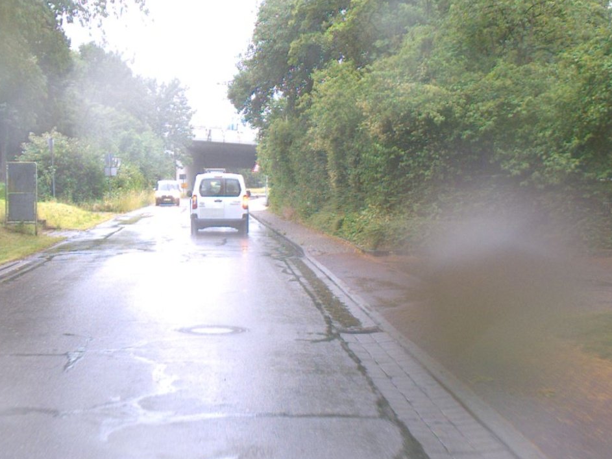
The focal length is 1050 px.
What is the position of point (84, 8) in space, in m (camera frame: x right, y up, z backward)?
(-5.75, 5.45, -26.64)

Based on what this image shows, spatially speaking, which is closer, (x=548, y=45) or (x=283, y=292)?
(x=283, y=292)

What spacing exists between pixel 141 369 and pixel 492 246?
13899 millimetres

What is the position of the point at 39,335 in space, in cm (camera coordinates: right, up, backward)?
(-266, -102, -1038)

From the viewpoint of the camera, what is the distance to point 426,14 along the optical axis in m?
28.0

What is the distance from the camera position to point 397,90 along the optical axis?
23066mm

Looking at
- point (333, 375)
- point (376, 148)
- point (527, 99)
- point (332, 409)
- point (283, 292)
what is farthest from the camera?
point (376, 148)

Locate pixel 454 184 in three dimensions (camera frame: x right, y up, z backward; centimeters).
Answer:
(317, 93, -2272)

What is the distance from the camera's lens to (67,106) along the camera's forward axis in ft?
228

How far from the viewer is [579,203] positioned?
21.1 meters

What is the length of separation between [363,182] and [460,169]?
599 cm

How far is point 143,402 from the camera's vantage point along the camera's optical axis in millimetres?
7181

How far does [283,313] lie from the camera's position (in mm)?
12542

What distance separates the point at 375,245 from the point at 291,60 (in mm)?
12009

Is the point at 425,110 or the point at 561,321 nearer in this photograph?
the point at 561,321

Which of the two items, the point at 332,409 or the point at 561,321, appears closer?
the point at 332,409

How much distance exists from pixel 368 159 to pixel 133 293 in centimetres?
1186

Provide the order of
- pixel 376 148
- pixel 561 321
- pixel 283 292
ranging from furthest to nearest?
pixel 376 148 → pixel 283 292 → pixel 561 321

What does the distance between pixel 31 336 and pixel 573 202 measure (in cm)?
1354

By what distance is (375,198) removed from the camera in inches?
982

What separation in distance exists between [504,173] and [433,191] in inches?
61.3

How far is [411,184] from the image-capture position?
76.1 ft

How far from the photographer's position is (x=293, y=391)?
775 cm
